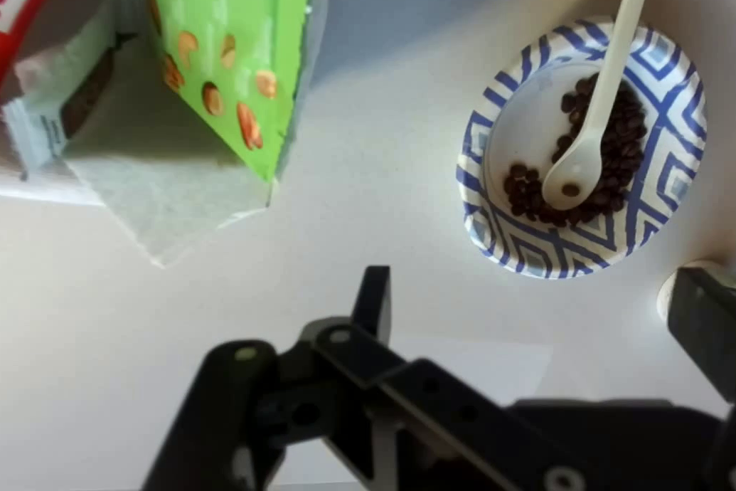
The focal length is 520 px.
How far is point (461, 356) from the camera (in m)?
0.38
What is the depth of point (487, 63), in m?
0.28
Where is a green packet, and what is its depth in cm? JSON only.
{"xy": [227, 22], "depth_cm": 14.9}
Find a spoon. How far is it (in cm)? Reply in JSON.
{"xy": [572, 178], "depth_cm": 32.5}
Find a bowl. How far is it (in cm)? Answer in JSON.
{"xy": [518, 119], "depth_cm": 30.4}
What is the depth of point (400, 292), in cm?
34.2
